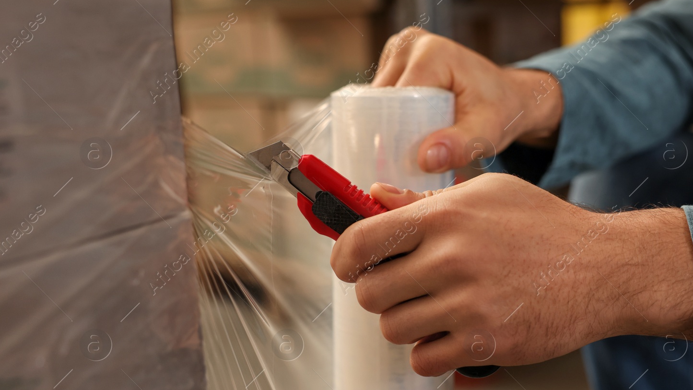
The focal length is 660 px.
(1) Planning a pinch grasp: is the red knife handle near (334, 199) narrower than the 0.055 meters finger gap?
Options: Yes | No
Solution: Yes
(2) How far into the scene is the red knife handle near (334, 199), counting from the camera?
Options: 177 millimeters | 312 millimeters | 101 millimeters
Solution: 312 millimeters
